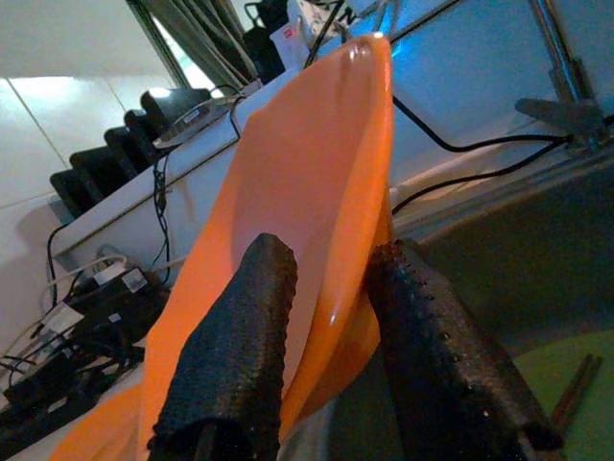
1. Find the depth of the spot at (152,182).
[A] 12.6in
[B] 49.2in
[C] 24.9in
[C]
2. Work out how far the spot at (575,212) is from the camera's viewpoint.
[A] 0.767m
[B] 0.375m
[B]
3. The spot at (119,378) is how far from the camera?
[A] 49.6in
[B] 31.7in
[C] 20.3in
[C]
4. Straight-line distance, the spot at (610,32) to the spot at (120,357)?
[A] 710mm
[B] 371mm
[A]
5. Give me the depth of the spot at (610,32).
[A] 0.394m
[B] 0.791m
[A]
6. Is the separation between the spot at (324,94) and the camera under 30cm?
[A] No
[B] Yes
[B]
